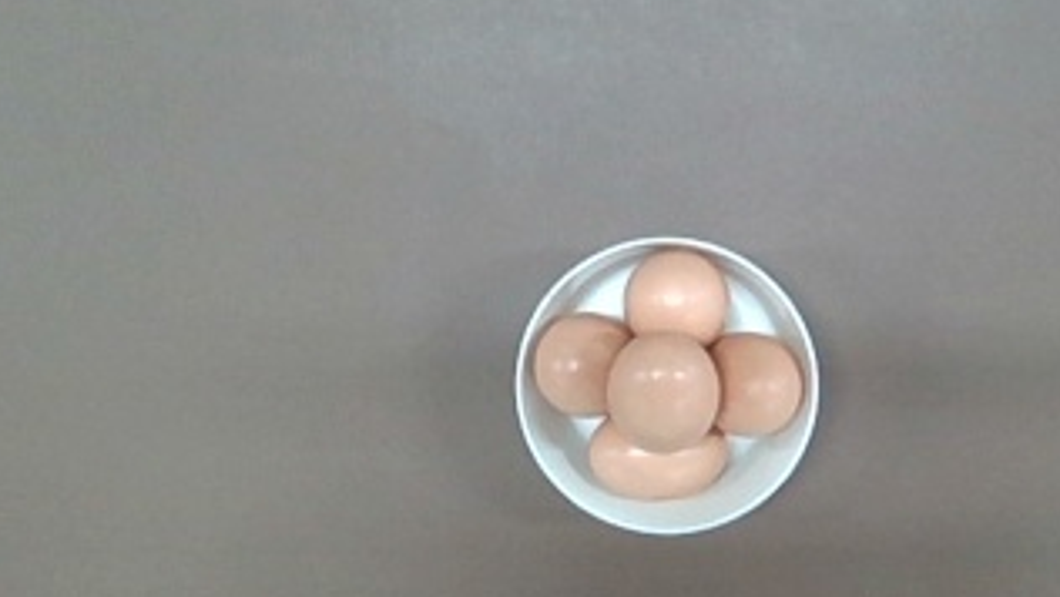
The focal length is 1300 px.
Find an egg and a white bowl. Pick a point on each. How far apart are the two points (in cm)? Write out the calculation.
Egg: at (679, 290), depth ≈ 50.2 cm
White bowl: at (759, 464), depth ≈ 52.5 cm
Offset in the image plane ≈ 7.7 cm
Depth offset = 52.5 - 50.2 = 2.3 cm
Straight-line distance = √(offset in the image plane² + depth offset²) = √(7.7² + 2.3²) = 8.0 cm
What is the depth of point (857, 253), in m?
0.546
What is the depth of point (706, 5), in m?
0.532
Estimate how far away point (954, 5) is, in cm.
52.7
